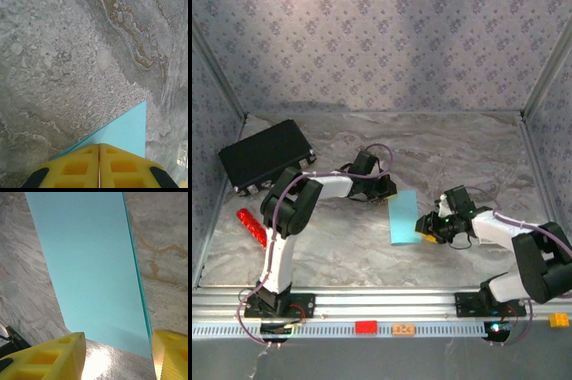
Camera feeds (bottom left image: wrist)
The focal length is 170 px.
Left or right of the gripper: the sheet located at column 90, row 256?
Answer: left
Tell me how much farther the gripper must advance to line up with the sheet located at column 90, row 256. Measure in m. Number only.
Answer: 0.04
